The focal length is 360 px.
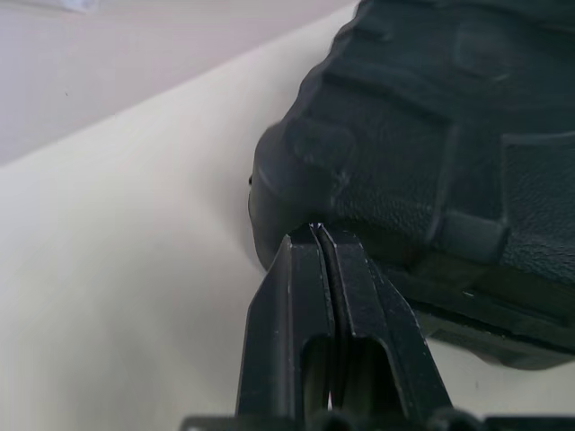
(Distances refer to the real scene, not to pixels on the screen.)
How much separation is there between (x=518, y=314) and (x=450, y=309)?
0.02 metres

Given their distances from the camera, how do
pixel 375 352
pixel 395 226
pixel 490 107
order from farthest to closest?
pixel 490 107 > pixel 395 226 > pixel 375 352

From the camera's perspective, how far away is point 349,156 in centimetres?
10.2

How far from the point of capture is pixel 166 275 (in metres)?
0.12

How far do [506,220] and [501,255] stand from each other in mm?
11

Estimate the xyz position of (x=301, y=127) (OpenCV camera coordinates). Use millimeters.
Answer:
(5, -28, 111)

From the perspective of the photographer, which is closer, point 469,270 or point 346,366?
point 346,366

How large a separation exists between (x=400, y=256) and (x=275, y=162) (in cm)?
4.5

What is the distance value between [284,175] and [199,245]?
48mm

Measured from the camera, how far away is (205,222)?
5.42 inches

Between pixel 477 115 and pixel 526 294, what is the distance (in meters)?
0.06

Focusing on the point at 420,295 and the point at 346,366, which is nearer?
the point at 346,366

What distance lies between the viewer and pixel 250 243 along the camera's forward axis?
13.5 cm

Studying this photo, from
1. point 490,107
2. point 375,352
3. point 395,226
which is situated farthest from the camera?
point 490,107

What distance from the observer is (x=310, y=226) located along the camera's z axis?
0.09 meters

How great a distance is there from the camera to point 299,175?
10.0cm

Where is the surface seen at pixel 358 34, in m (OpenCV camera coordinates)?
(0.030, -0.078, 0.151)

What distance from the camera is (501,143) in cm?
11.0

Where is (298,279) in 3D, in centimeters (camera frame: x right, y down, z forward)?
(0.2, 1.2, 6.6)

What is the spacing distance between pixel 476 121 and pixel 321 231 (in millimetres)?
70

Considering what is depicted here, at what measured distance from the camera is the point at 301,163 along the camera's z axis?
101mm

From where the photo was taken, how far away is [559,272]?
0.09 metres
